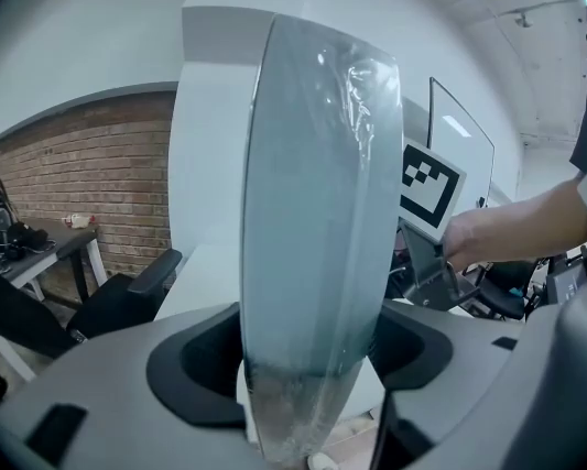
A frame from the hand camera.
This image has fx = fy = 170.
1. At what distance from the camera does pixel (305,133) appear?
around 0.061 meters
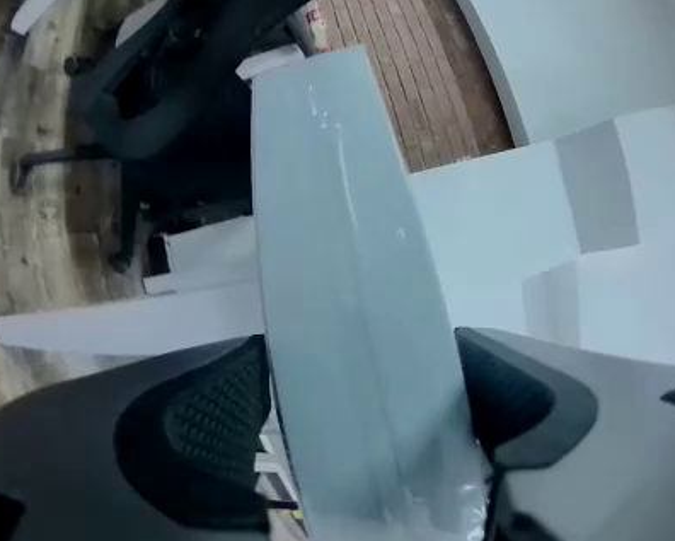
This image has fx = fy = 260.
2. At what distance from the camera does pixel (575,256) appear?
around 0.683 meters
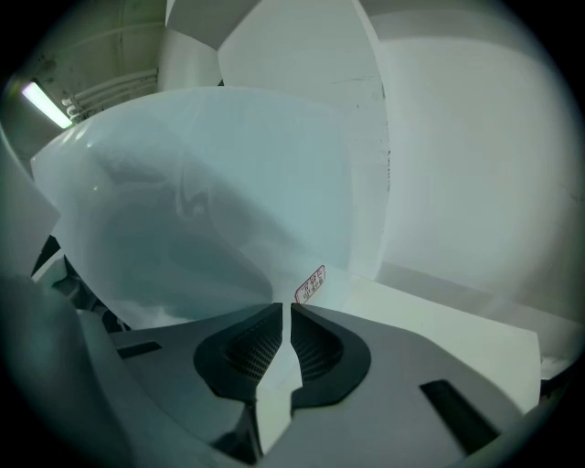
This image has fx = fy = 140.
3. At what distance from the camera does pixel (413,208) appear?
around 0.311 meters
